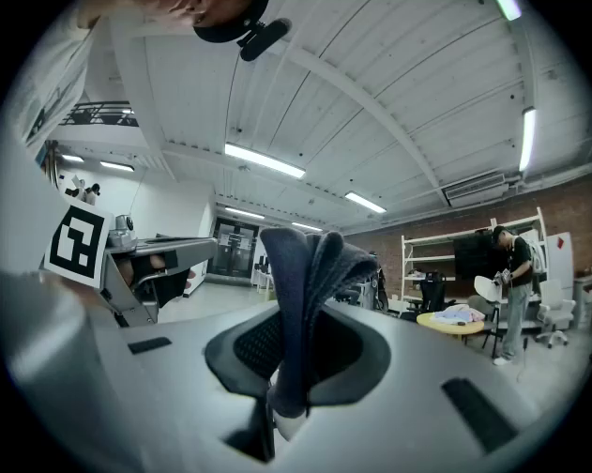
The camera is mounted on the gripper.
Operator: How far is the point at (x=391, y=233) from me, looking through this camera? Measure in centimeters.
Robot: About 382.8 centimeters.
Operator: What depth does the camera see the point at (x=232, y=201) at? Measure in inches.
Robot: About 166.8 inches.
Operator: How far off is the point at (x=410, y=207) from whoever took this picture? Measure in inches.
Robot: About 125.2 inches.
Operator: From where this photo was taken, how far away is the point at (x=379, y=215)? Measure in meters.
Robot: About 4.059 meters.
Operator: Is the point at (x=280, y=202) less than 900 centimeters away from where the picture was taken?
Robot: Yes.
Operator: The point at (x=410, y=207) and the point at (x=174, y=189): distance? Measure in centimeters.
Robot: About 620.4 centimeters.
